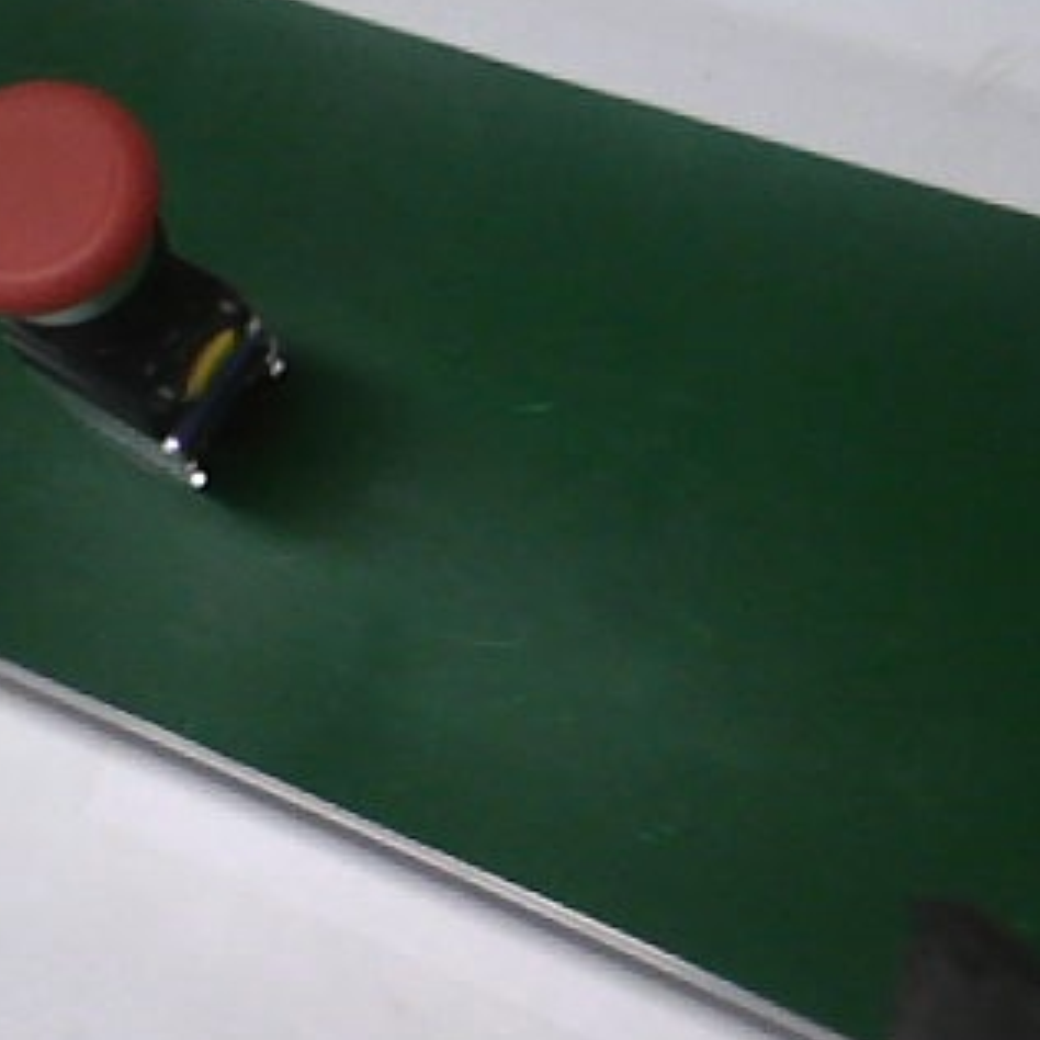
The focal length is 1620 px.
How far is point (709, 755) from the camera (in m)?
0.272
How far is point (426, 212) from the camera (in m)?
0.309
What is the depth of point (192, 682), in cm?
29.0
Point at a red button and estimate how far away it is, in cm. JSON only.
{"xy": [37, 185], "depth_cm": 21.9}
